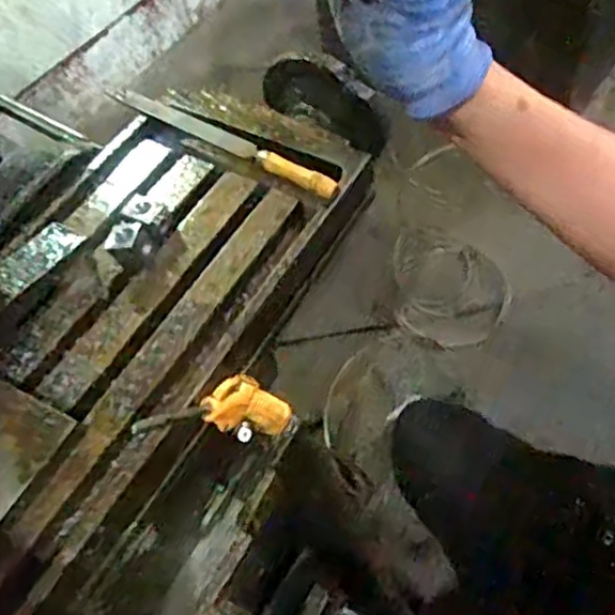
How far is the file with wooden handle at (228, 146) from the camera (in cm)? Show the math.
Endpoints: (118, 92), (336, 195)
Real span ≈ 23.3 cm
Span in pixels = √((336 − 118)² + (195 − 92)²) = 241 px
Focal length ≈ 690 px
Distance = focal length × real span / span in pixels = 690 × 23.3 / 241 = 66.7 cm
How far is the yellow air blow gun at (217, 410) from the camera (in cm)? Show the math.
Endpoints: (135, 422), (289, 429)
Real span ≈ 12.2 cm
Span in pixels = √((289 − 135)² + (429 − 422)²) = 154 px
Distance = focal length × real span / span in pixels = 690 × 12.2 / 154 = 54.7 cm
